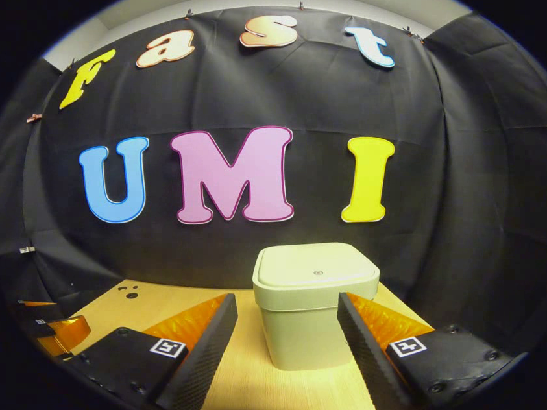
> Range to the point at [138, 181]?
54.4 cm
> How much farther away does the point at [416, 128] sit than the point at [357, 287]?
29.5 cm
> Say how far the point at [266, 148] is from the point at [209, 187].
20.1 cm
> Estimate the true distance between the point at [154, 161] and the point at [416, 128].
86.3 cm
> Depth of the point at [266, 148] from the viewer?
55.4 cm
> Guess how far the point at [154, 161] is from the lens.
53.8 cm
